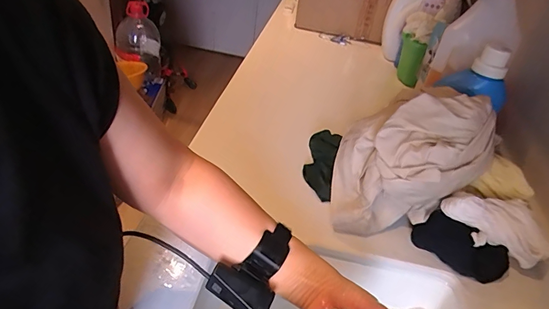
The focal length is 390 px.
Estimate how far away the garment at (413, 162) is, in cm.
56.8
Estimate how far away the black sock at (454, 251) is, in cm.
55.3
